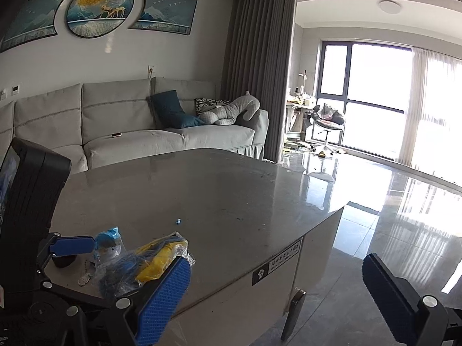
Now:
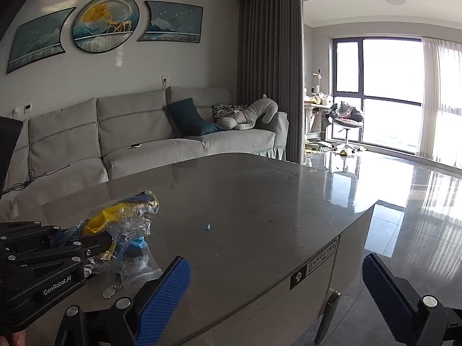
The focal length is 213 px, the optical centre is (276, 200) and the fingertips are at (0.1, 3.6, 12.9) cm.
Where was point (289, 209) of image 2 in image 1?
[261, 208]
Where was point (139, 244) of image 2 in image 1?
[112, 234]
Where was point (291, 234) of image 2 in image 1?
[257, 232]
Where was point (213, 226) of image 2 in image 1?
[185, 220]
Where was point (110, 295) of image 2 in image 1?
[84, 282]
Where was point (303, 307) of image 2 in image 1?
[267, 304]
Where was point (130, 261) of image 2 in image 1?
[104, 251]
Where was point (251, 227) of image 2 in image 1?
[221, 223]
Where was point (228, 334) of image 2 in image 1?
[192, 325]
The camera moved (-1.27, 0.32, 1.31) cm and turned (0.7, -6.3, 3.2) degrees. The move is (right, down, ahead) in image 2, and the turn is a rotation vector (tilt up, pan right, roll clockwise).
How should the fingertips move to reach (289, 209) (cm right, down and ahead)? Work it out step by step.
Match in image 1: (261, 208)
Lens distortion: small
With the camera's turn undone = (261, 208) rotated by (-0.7, 6.3, -3.2) degrees = (285, 211)
Shift in x = 285 − 289 = -4 px, too small to triangulate
Depth ≈ 39.3 cm
Right of the camera = (x − centre x) × depth / focal length = (289 − 276) × 39.3 / 213 = 2.4 cm
Down from the camera = (y − centre y) × depth / focal length = (209 − 200) × 39.3 / 213 = 1.7 cm
From the fingertips = (right, down, depth) − fingertips = (2.4, 1.7, 39.3) − (0.1, 3.6, 12.9) = (2.3, -1.9, 26.4) cm
Would the fingertips close on that exact spot? no
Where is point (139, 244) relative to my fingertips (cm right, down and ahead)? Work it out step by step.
Match in image 1: (112, 234)
Lens distortion: too large to triangulate
Depth ≈ 21.7 cm
Right of the camera ≈ -16.8 cm
Down from the camera ≈ 5.4 cm
From the fingertips = (right, down, depth) − fingertips = (-16.8, 5.4, 21.7) − (0.1, 3.6, 12.9) = (-16.9, 1.8, 8.8) cm
Would the fingertips close on that exact spot? no
